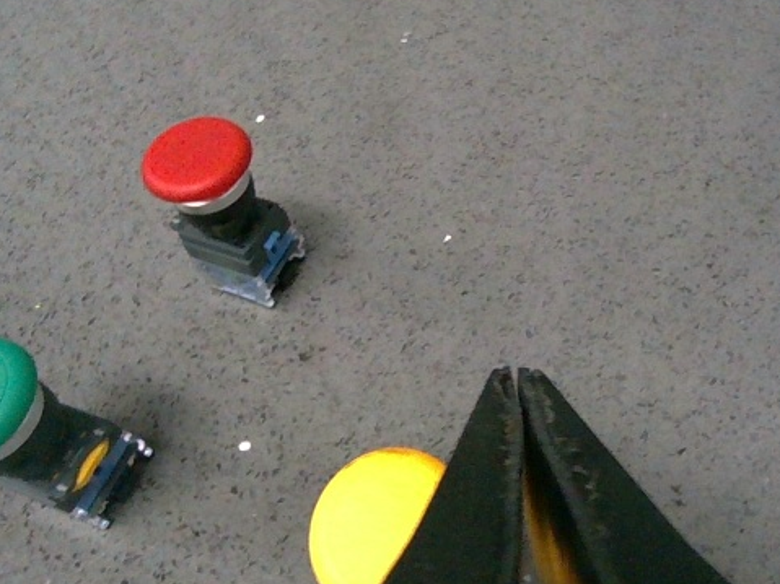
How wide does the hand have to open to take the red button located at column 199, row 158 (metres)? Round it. Approx. 0.04 m
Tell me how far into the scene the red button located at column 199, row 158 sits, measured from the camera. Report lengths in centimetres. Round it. Approx. 23 cm
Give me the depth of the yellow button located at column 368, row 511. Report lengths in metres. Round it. Approx. 0.15 m
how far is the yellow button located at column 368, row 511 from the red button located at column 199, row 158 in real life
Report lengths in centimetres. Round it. Approx. 14 cm
